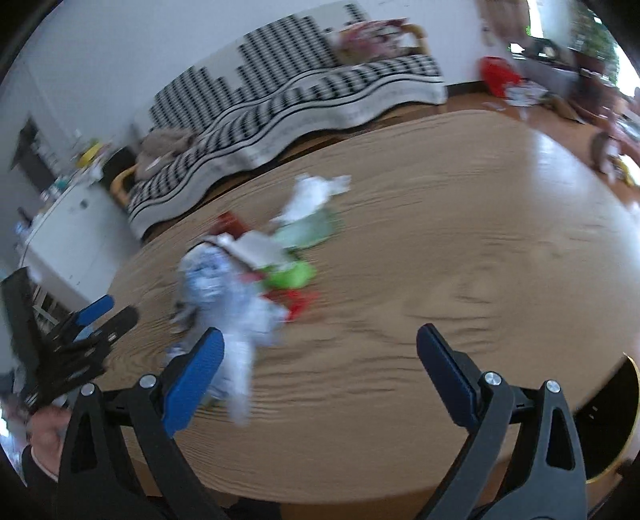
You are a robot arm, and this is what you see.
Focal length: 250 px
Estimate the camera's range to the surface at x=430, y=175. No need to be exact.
The depth is 12 in.
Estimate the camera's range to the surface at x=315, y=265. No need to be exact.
The depth is 11 in.
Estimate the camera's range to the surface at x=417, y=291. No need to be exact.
The depth is 9 in.
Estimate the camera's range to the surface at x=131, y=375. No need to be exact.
The depth is 11 in.
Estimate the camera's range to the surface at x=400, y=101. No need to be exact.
The depth is 31 in.
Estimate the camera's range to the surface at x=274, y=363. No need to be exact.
The depth is 9 in.
